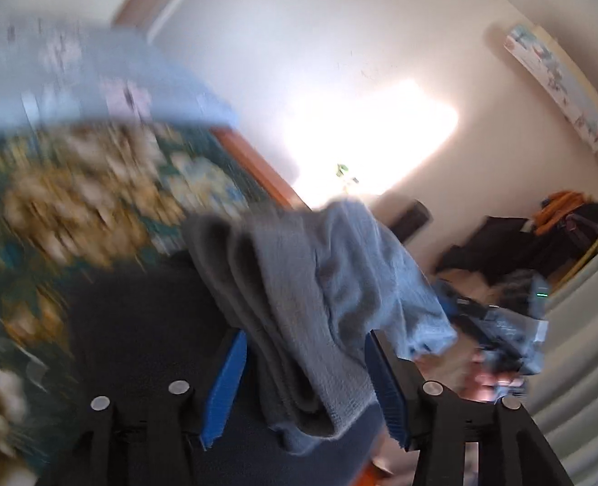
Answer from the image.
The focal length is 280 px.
Prompt: Please tell me the depth of pixel column 228, row 111 as seen from the camera. In meters, please. Leave out the unit.
Response: 0.81

Prompt: Please tell me the depth of the blue-grey fleece garment located at column 325, row 295 as seen from the camera. In meters, please. Leave out the unit.
Response: 0.16

Prompt: Please tell me the depth of pixel column 358, row 338 as seen from the camera. In meters, please. Leave out the unit.
Response: 0.15

Prompt: Please tell me the depth of pixel column 514, row 169 as seen from the camera. In meters, please. Leave out the unit.
Response: 1.41

Prompt: Please tell me the depth of pixel column 316, row 116 as seen from the camera. In meters, please. Leave out the unit.
Response: 1.87

Prompt: Please tell me the depth of pixel column 446, row 251 as seen from the camera. In meters, please. Leave out the unit.
Response: 1.65

Prompt: Let me know the depth of pixel column 185, row 42. In meters, please. Leave out the unit.
Response: 2.21

Prompt: Determine the distance from pixel column 185, row 42 to the blue-grey fleece garment located at column 325, row 295. In meters, please. Leave out the unit.
Response: 3.23

